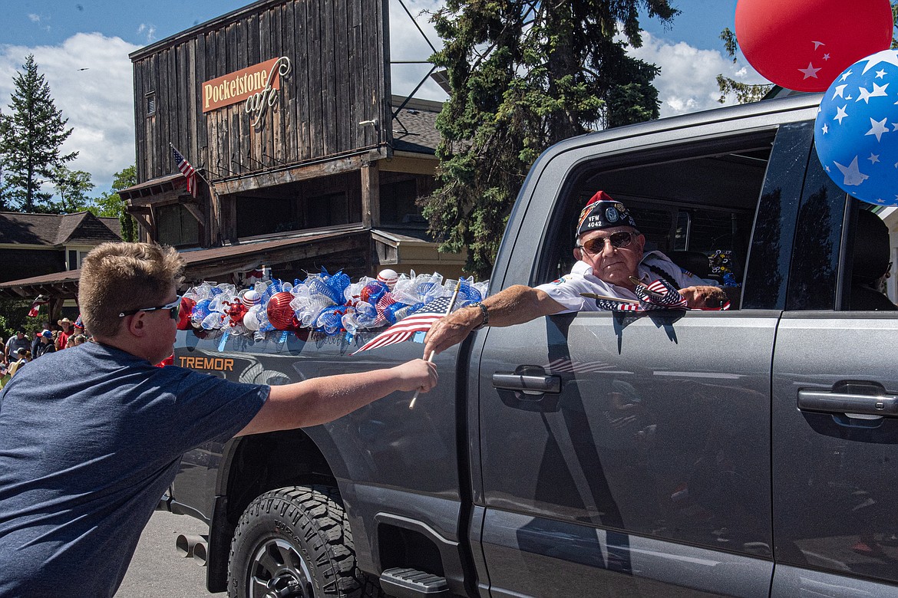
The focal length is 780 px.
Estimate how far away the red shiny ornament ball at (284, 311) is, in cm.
334.4
